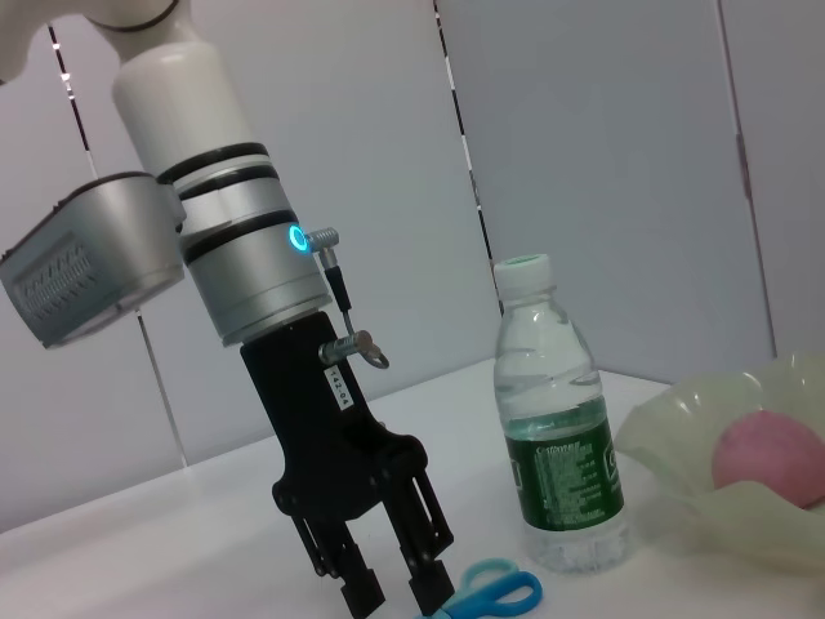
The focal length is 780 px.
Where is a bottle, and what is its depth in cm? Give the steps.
Location: (548, 383)
Opposite edges: (521, 257), (584, 572)
Apparent size = sqrt((584 - 521)^2 + (572 - 257)^2) = 321 px
True size: about 17.8 cm
Depth = focal length * true size / apparent size = 780 * 17.8 / 321 = 43.3 cm
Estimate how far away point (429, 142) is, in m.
0.902
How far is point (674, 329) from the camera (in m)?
0.689
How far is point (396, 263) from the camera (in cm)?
89.9
